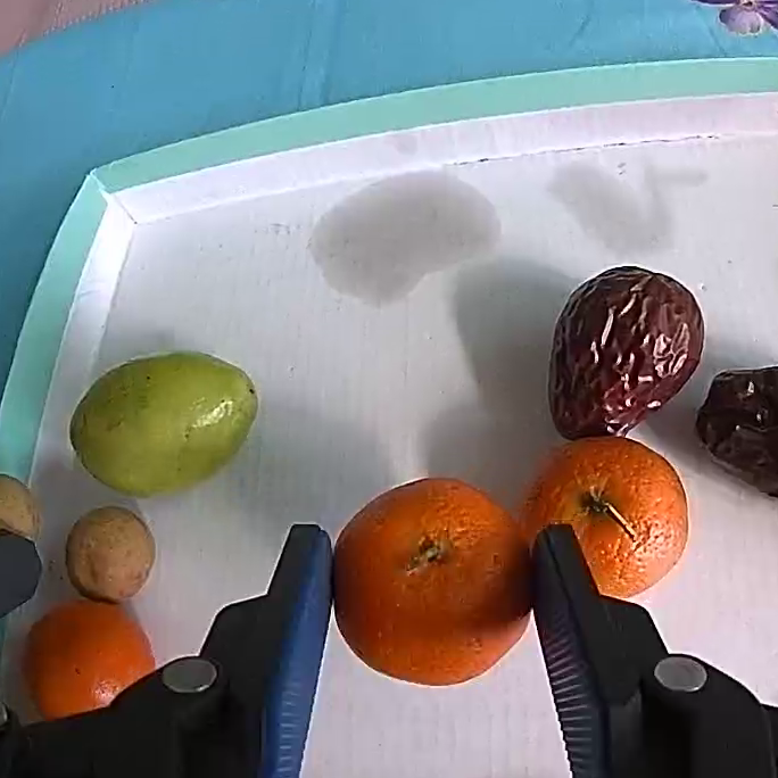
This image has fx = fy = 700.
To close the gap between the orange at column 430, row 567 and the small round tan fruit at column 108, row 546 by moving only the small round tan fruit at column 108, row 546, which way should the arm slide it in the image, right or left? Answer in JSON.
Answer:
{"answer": "right"}
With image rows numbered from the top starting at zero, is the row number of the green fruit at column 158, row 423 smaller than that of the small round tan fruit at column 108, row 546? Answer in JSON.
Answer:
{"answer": "yes"}
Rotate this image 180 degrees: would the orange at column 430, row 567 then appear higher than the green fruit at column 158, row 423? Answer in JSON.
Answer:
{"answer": "yes"}
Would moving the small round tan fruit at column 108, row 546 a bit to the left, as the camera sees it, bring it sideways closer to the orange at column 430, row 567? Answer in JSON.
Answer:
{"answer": "no"}
